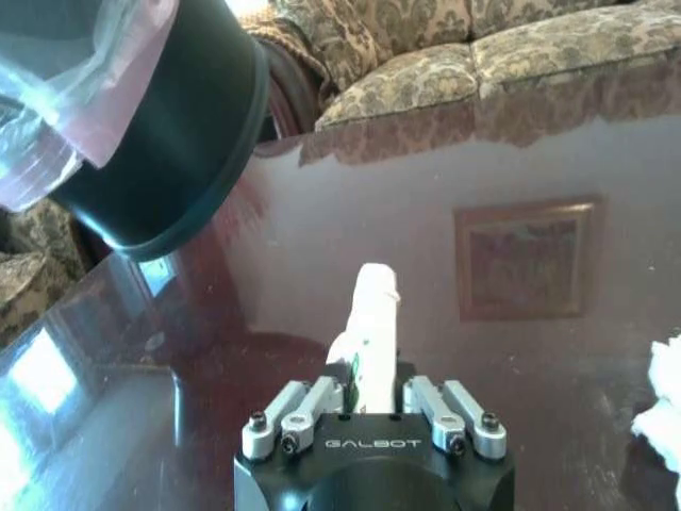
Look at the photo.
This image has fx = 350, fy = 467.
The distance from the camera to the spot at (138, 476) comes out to 10in.
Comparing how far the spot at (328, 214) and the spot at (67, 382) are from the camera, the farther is the spot at (328, 214).
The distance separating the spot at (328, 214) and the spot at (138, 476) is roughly 13in.
